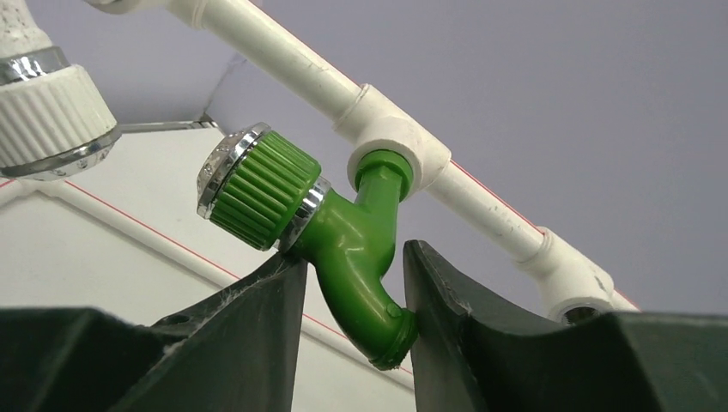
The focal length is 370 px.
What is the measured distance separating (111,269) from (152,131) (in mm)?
332

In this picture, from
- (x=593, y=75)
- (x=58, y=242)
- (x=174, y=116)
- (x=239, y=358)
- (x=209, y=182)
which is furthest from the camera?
(x=174, y=116)

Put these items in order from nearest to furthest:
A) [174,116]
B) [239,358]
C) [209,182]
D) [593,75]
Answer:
[239,358] < [209,182] < [593,75] < [174,116]

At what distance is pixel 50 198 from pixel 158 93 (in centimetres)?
31.5

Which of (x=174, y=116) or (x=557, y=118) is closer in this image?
(x=557, y=118)

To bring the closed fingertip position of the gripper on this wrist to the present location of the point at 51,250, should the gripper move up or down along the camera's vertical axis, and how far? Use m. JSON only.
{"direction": "down", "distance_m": 0.035}

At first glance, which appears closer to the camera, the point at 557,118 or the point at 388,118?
the point at 388,118

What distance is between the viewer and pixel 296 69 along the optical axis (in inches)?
7.54

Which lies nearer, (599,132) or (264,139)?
(264,139)

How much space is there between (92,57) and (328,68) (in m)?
0.552

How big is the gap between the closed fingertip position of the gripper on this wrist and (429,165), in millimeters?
79

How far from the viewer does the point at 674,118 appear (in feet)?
1.575

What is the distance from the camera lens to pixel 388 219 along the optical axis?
0.453ft

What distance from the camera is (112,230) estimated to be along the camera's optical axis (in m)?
0.491

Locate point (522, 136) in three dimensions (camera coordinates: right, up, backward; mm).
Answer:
(248, 105, -567)

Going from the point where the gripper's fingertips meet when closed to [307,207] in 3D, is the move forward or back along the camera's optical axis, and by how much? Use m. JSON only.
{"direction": "back", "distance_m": 0.029}

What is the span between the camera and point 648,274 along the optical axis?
1.754 feet

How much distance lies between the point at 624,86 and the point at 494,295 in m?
0.551

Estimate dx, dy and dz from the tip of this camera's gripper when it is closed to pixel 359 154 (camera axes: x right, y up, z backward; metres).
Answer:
(0.002, 0.042, -0.031)

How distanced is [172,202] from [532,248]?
0.548m

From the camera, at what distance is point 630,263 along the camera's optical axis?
54.0 centimetres

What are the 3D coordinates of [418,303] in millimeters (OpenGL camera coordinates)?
(18, -30, -113)

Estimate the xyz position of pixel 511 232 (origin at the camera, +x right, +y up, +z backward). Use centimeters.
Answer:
(9.2, -1.7, -22.8)

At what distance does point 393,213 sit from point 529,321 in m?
0.081

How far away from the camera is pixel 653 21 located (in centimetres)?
46.8

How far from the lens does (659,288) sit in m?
0.532

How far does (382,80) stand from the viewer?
647 mm
